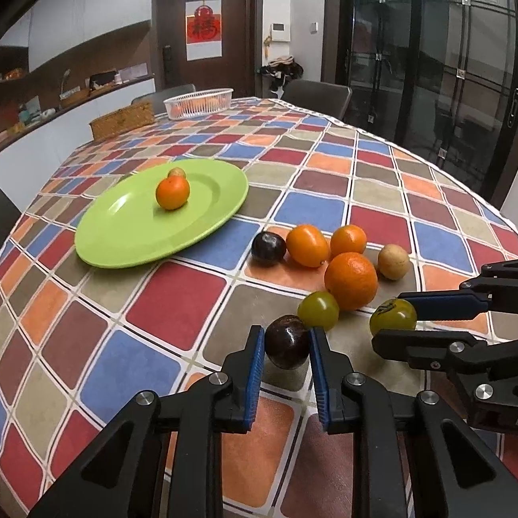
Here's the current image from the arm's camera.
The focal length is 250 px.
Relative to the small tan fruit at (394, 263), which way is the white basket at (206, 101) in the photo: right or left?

left

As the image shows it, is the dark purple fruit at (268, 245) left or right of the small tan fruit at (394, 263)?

left

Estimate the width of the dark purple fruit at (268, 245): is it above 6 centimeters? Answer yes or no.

No.

